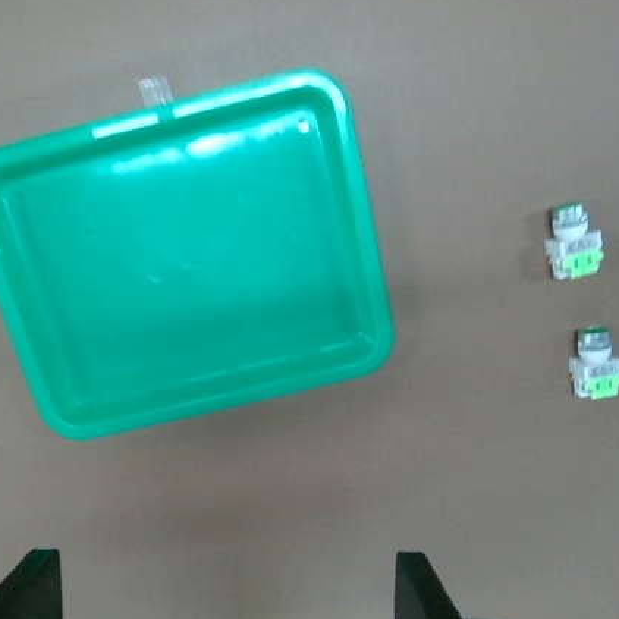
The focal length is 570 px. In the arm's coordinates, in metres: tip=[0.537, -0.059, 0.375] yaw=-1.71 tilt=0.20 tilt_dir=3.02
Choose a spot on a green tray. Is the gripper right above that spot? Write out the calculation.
Green tray: pixel (176, 255)
Going straight down, the gripper lands at: (252, 301)
Offset right in the image ≈ -0.068 m
Offset up in the image ≈ 0.043 m
Image right, in the arm's axes = (cos(yaw), sin(yaw)) = (cos(-1.71), sin(-1.71)) = (-0.139, -0.990)
Image up, in the arm's axes = (-sin(yaw), cos(yaw)) = (0.990, -0.139)
Move = offset right * image right + offset up * image up = -0.068 * (-0.139, -0.990) + 0.043 * (0.990, -0.139) = (0.052, 0.061) m
Target = tip + move = (0.537, -0.059) + (0.052, 0.061) = (0.589, 0.002) m
Distance to move = sqrt(0.052^2 + 0.061^2) = 0.080 m
Lined up (within 0.02 m)? 0.080 >= 0.02, so no
